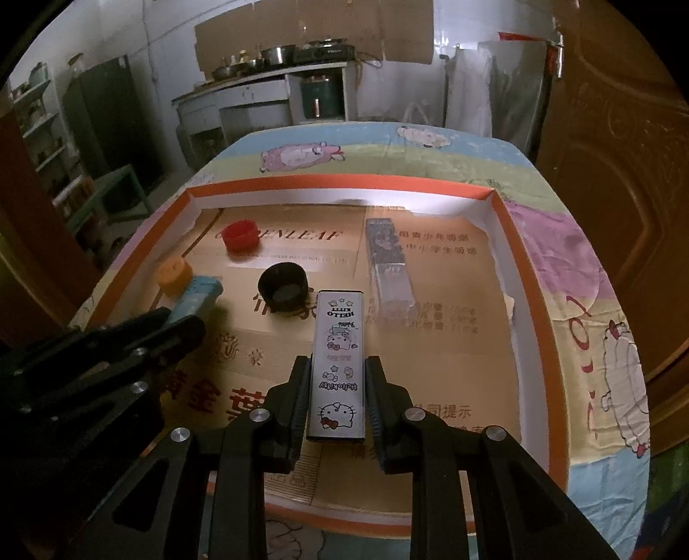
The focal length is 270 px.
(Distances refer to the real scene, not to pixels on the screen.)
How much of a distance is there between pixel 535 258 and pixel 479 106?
1.154 m

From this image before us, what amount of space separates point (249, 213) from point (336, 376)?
186mm

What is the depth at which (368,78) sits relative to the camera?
132.4 centimetres

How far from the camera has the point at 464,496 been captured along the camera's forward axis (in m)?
0.084

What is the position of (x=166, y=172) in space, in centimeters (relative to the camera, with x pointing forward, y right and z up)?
(210.4, -179.1, 126.0)

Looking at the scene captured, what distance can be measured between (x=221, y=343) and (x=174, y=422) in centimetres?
5.8

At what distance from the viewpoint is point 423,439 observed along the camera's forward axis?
2.59 inches

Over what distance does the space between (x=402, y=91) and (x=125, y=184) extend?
2317 millimetres

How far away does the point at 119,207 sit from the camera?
1.630 m

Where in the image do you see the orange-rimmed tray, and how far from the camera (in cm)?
(507, 225), 16.1 cm

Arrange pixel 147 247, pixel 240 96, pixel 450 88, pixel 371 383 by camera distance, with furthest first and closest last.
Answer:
pixel 240 96, pixel 450 88, pixel 147 247, pixel 371 383

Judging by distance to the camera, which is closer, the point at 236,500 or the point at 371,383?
the point at 236,500

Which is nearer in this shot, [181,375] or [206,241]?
[181,375]

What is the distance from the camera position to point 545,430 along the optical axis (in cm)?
8.6

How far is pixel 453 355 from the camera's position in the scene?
0.436 feet

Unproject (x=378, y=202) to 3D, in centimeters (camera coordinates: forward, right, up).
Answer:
(21.5, 3.3, 7.8)

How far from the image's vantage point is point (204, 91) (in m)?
1.129

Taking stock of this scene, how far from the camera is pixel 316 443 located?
0.368ft
